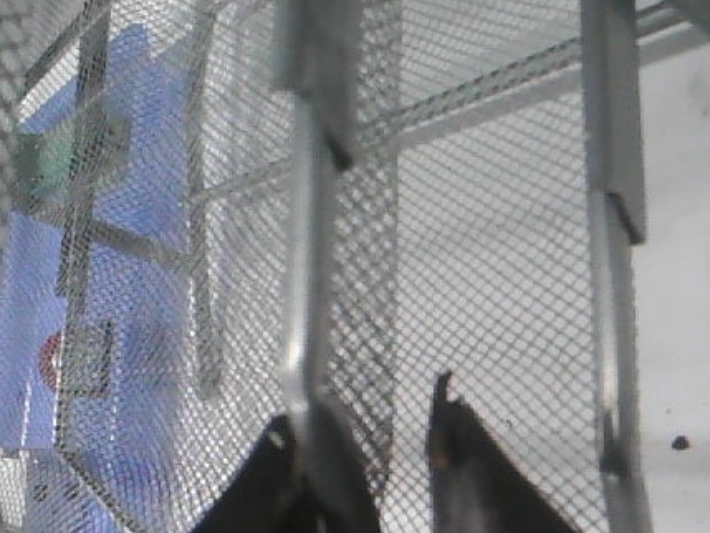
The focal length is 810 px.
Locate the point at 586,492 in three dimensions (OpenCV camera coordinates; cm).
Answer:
(6.0, 5.9, 21.4)

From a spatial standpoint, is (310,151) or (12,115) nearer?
(310,151)

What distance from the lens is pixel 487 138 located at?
0.258 meters

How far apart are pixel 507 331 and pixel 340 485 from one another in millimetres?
154

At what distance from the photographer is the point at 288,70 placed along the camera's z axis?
0.100m

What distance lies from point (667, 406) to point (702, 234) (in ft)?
0.141

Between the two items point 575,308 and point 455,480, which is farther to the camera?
point 575,308

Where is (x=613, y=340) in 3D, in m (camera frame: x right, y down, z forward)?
(0.041, 0.012, 0.129)

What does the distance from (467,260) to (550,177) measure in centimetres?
3.8

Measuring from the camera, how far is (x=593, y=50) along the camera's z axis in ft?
0.451

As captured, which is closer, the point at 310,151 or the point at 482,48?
the point at 310,151

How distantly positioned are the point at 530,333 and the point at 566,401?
0.023 metres

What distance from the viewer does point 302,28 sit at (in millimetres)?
100

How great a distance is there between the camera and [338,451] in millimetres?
93

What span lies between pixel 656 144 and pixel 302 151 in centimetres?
14.2

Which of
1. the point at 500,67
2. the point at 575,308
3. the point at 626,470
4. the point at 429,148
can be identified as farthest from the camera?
the point at 429,148

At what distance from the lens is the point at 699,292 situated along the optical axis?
198 millimetres

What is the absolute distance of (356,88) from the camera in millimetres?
103

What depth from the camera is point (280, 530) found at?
0.279 feet

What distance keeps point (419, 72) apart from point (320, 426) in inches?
8.36

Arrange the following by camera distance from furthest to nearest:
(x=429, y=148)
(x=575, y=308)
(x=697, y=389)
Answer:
1. (x=429, y=148)
2. (x=575, y=308)
3. (x=697, y=389)

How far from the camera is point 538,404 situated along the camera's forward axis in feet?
0.751

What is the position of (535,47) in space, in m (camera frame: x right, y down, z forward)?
(0.054, -0.066, 0.243)
